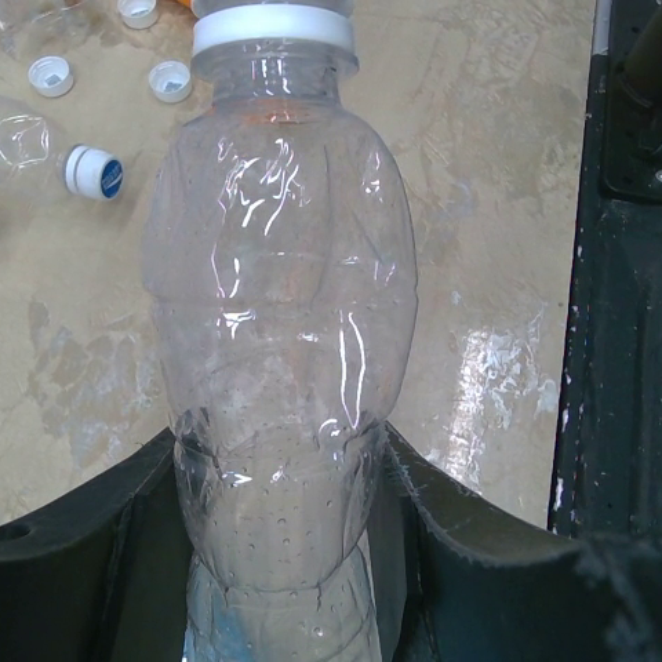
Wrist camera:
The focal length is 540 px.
For a two-finger grasp, how wide is the white cap @ (94,173) in inches?
Answer: 1.3
